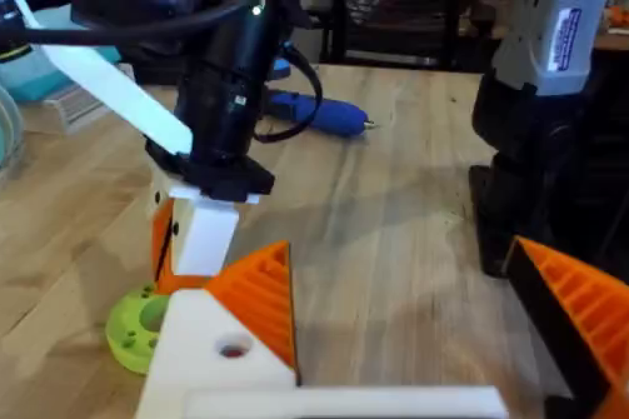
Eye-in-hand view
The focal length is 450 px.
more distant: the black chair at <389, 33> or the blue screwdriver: The black chair
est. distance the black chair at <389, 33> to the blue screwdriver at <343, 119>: 138.5 cm
